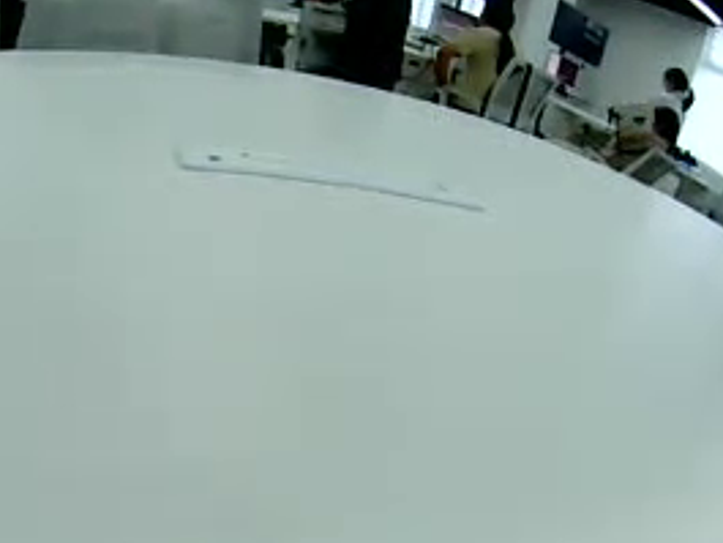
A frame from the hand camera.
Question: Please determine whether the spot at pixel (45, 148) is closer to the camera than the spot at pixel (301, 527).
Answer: no

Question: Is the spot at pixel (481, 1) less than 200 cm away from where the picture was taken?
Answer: no

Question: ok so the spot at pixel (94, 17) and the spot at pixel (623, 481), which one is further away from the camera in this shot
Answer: the spot at pixel (94, 17)

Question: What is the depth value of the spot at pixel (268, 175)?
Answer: 47.7 cm

